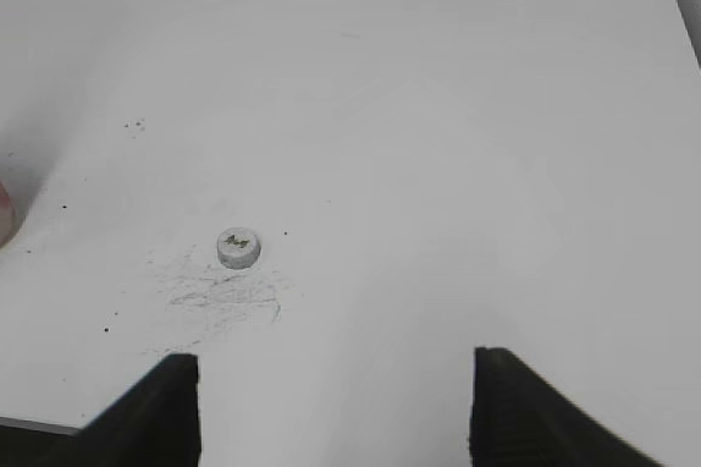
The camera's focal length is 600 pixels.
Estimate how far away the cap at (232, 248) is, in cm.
40.9
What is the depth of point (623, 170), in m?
0.483
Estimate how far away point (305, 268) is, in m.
0.424
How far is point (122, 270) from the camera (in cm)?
42.0
